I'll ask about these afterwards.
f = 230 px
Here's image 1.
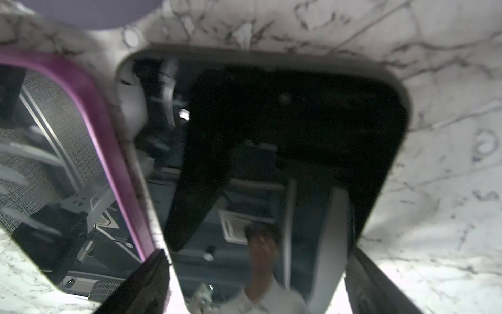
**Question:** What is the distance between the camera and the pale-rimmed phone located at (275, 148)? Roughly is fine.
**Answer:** Approximately 6cm.

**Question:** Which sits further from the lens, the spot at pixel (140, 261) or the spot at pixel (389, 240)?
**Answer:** Farther: the spot at pixel (140, 261)

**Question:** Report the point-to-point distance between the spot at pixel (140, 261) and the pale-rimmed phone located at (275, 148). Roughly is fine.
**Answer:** Estimated: 9cm.

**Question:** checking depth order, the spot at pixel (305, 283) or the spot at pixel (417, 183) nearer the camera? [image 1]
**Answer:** The spot at pixel (417, 183) is nearer.

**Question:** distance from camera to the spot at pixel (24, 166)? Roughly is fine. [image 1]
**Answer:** About 9cm from the camera.

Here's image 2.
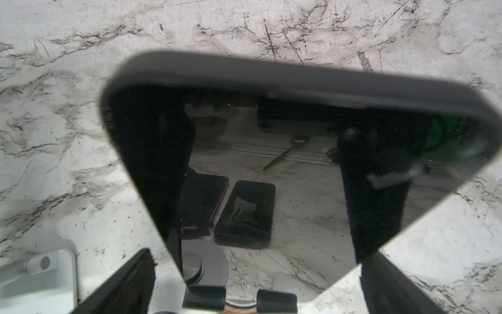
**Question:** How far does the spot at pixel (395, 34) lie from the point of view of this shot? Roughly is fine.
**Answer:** I'd say 24cm.

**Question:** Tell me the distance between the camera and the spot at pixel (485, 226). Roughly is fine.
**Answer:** Close to 21cm.

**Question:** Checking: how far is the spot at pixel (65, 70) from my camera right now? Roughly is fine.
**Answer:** I'd say 25cm.

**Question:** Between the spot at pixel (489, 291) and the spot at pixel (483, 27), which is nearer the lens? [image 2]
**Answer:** The spot at pixel (489, 291), by the look of it.

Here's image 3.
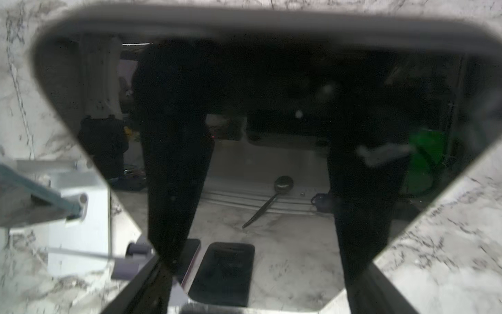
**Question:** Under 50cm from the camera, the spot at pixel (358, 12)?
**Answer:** Yes.

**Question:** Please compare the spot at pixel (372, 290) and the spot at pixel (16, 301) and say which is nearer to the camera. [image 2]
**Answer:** The spot at pixel (372, 290) is nearer.

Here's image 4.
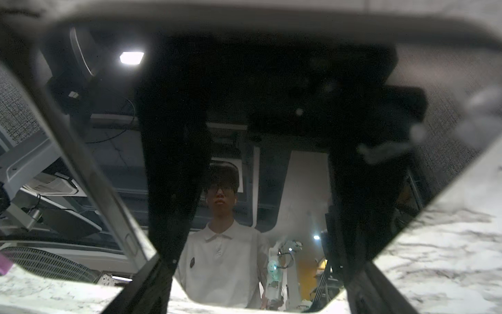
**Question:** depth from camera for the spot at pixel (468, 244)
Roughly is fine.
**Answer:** Somewhere near 10cm.

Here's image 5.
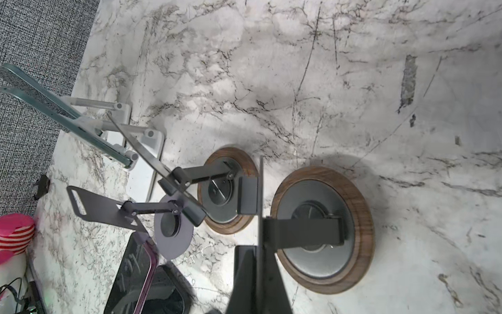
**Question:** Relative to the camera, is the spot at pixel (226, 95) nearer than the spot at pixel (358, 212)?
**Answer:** No.

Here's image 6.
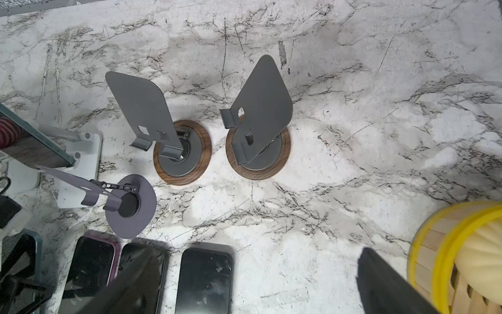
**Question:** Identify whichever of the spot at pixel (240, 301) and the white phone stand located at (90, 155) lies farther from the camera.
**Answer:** The white phone stand located at (90, 155) is further away.

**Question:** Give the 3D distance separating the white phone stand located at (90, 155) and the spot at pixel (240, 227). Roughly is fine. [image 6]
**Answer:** My estimate is 27cm.

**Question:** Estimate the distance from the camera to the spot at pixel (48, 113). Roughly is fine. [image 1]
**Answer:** The spot at pixel (48, 113) sits about 7cm away.

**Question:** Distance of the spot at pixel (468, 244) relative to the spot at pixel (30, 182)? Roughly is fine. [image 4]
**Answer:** Around 19cm.

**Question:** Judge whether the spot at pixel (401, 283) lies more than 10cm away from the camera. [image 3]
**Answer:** Yes.

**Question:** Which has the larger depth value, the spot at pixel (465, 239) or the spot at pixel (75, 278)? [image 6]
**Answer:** The spot at pixel (75, 278) sits farther back.

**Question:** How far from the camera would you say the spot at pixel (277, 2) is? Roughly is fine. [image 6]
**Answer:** Estimated at 37cm.

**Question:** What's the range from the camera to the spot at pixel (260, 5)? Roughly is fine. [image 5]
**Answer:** It's about 29cm away.

